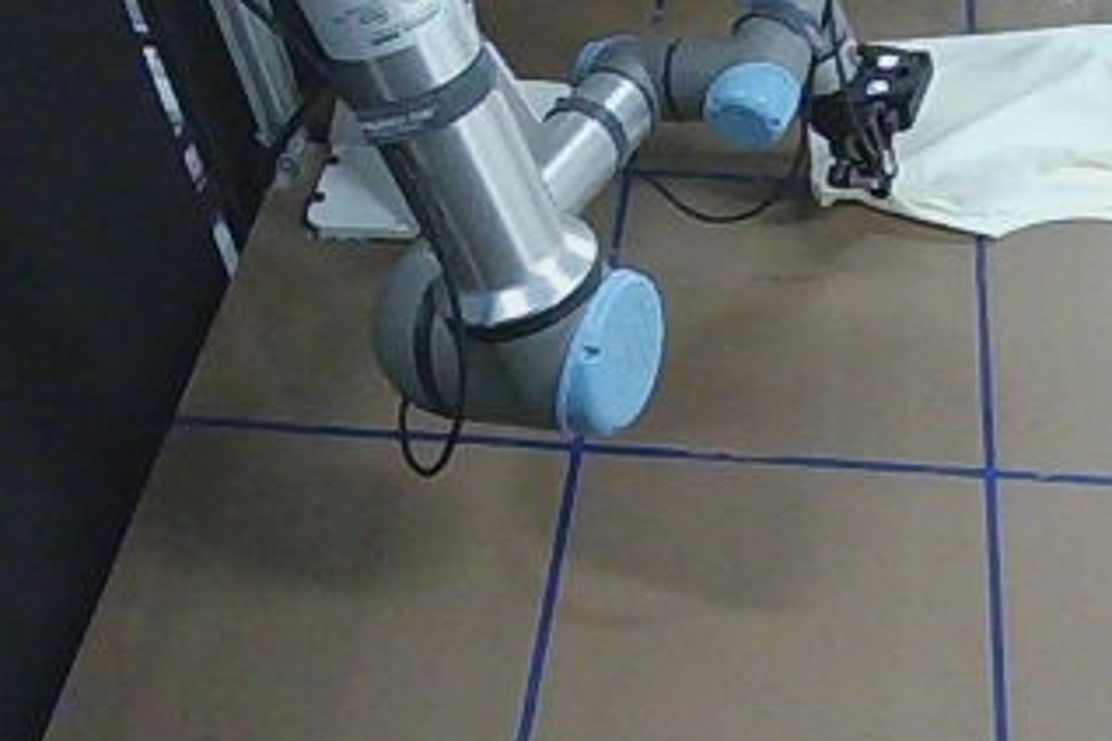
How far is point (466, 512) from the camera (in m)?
1.206
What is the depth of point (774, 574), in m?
1.166
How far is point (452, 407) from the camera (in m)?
0.926
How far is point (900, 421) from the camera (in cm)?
126.8
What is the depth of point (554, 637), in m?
1.128
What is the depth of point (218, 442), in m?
1.250
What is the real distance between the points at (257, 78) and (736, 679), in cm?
84.0
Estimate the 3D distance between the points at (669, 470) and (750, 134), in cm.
31.8
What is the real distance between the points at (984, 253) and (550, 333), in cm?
69.9
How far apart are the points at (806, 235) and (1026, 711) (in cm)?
59.6
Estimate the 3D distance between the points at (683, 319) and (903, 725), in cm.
49.9
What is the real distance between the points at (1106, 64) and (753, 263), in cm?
52.6
